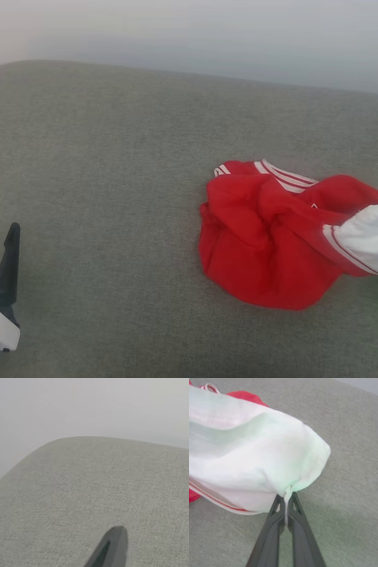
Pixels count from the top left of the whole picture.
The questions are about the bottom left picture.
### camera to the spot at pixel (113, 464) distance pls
about 17.0 inches

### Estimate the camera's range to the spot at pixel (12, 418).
about 29.1 inches

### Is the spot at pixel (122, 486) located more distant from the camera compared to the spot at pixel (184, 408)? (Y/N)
N

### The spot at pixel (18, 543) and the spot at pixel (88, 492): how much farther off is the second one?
about 2.3 inches

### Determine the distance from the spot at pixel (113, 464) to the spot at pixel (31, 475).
about 4.1 inches

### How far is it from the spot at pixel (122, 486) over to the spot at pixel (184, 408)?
about 11.1 inches

